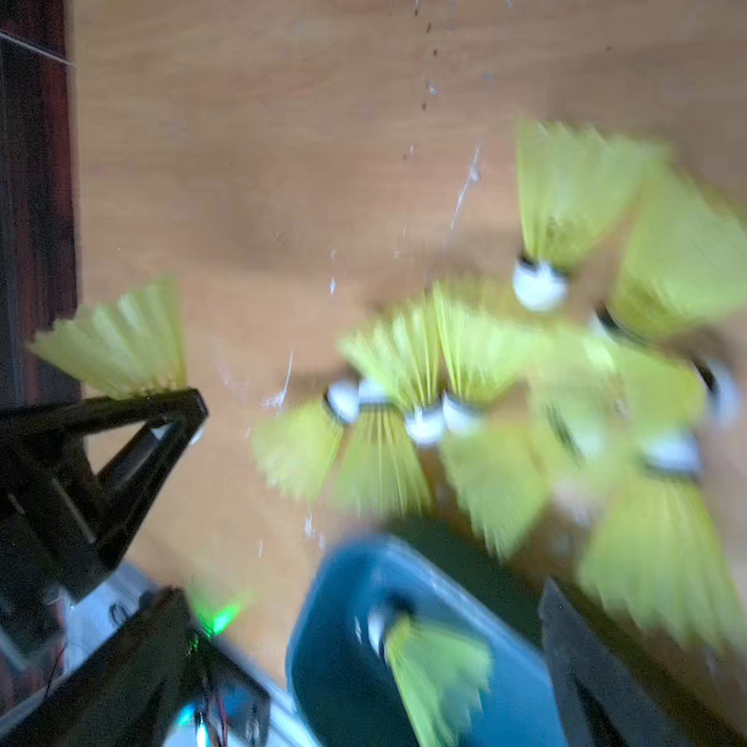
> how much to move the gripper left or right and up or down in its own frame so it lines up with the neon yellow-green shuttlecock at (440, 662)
Move 58 mm right and 188 mm down.
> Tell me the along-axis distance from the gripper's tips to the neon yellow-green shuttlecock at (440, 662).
Approx. 101 mm.
